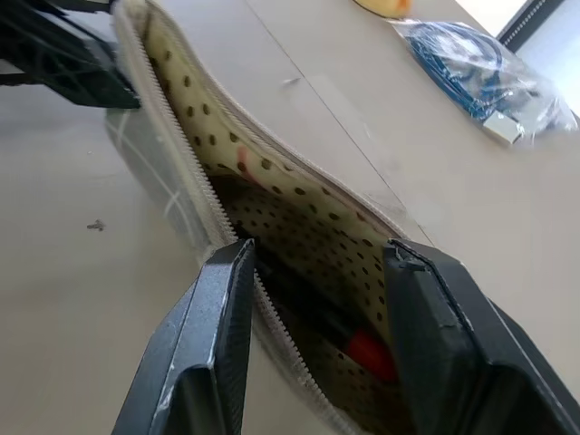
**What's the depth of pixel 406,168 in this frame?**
approximately 316 mm

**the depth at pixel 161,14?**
approximately 122 mm

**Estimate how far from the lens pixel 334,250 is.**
approximately 124 mm

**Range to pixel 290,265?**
approximately 138 mm

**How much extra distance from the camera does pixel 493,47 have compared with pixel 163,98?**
approximately 325 mm

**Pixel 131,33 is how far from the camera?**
approximately 117 mm

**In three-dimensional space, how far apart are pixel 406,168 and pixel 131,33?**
approximately 255 mm

